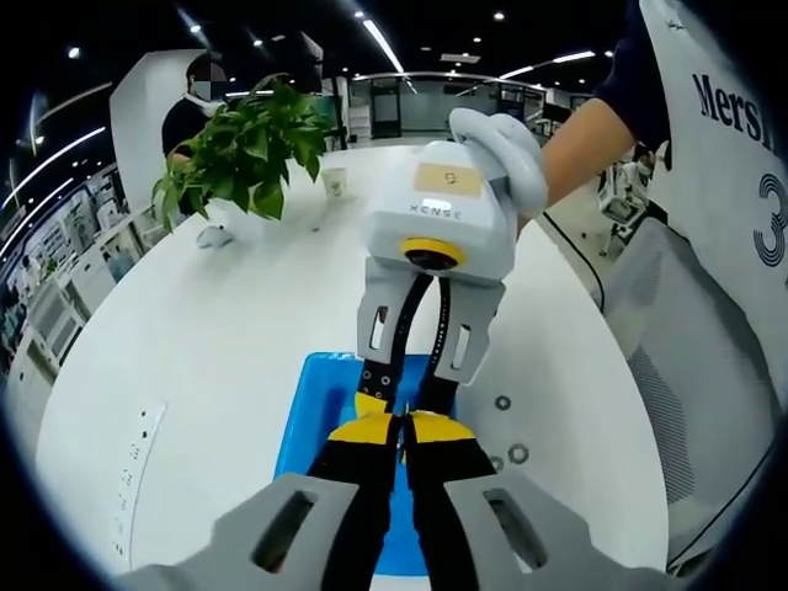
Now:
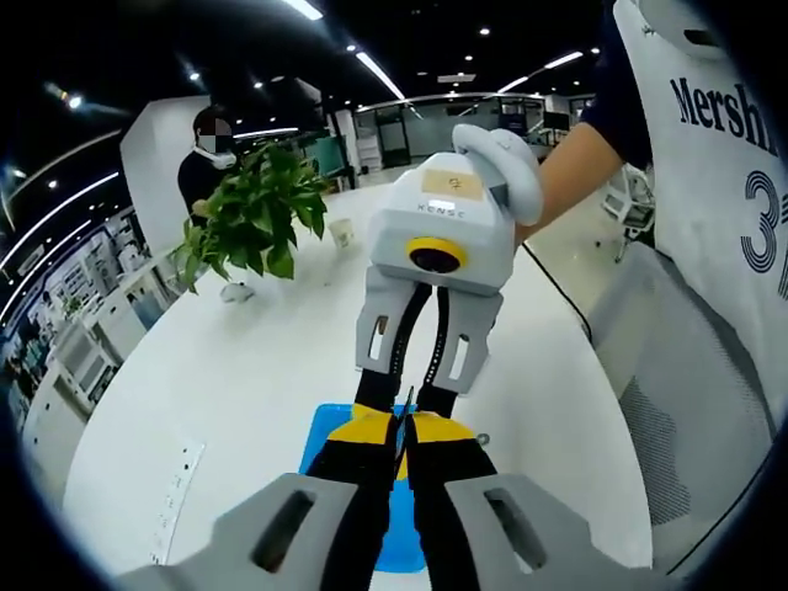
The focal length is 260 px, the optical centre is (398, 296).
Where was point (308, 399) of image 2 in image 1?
[295, 349]
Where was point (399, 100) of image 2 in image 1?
[398, 72]
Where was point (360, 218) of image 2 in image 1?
[353, 172]
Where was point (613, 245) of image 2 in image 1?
[598, 238]
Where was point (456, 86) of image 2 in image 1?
[457, 66]
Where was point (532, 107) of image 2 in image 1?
[532, 98]
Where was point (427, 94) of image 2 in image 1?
[427, 70]
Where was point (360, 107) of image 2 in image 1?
[356, 76]
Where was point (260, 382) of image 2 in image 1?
[235, 330]
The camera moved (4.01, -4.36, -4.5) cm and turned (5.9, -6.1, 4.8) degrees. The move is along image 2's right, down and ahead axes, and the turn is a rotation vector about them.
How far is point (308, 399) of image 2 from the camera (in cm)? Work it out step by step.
Same point in image 1: (295, 349)
Lens distortion: too large to triangulate
Depth by eye ≈ 33.1 cm
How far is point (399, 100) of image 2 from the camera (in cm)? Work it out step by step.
Same point in image 1: (398, 72)
Lens distortion: too large to triangulate
Depth by eye ≈ 470.8 cm
